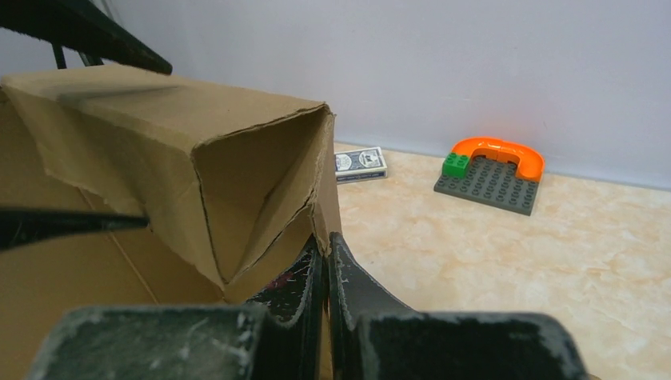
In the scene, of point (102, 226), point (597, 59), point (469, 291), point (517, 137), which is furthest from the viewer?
point (517, 137)

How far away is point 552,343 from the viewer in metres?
0.03

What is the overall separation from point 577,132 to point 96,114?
0.56 m

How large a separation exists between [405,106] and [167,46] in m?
0.52

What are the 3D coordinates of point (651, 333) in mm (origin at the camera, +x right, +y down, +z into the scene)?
(286, 130, 308)

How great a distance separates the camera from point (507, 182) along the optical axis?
479 mm

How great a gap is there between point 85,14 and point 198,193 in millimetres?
80

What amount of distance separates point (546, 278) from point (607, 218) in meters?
0.14

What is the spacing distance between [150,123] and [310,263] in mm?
75

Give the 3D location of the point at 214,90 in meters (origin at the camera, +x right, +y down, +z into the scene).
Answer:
(-0.058, -0.048, 0.167)

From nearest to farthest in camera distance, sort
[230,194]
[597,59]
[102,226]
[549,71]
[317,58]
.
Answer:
1. [230,194]
2. [102,226]
3. [597,59]
4. [549,71]
5. [317,58]

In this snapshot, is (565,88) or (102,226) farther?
(565,88)

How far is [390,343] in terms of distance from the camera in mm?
31

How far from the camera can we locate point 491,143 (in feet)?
1.72

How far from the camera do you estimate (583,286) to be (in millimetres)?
352

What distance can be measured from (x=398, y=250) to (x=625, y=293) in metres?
0.23

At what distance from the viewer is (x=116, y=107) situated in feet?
0.45

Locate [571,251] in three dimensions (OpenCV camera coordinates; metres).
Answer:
(0.269, 0.070, 0.389)

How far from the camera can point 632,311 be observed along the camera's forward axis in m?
0.33

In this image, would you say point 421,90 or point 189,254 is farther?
point 421,90

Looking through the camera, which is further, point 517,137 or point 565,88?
point 517,137

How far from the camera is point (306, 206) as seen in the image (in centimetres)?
11.3

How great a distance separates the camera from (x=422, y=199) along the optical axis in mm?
488
